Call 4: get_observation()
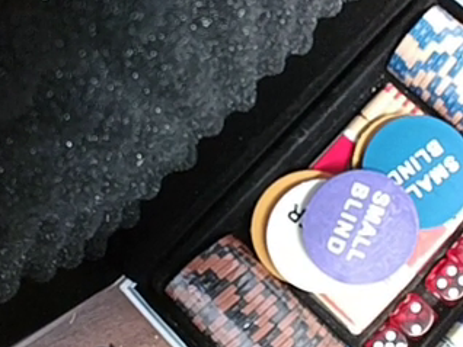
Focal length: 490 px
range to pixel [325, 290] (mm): 193
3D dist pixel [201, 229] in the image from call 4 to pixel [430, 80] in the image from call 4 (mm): 115
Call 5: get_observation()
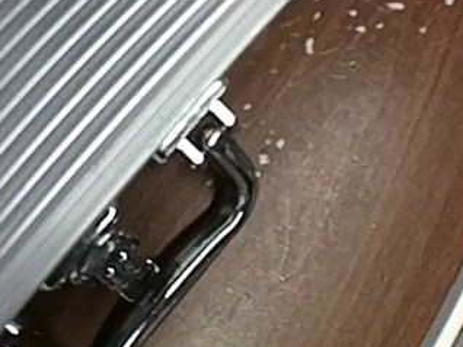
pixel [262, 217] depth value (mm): 175
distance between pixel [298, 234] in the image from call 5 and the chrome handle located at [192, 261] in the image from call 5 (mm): 42
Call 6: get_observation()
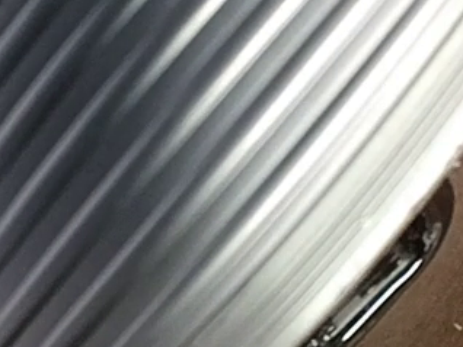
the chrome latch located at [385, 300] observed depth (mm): 105
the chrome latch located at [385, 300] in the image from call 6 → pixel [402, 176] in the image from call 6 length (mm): 73
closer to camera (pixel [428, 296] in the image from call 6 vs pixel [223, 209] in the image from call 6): pixel [223, 209] in the image from call 6
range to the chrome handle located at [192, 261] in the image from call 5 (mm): 161
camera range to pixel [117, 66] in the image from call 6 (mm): 38
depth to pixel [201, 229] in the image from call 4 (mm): 199
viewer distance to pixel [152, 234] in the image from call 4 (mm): 201
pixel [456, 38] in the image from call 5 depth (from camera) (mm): 200
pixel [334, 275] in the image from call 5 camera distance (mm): 182
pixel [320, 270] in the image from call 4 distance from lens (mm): 189
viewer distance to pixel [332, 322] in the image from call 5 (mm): 182
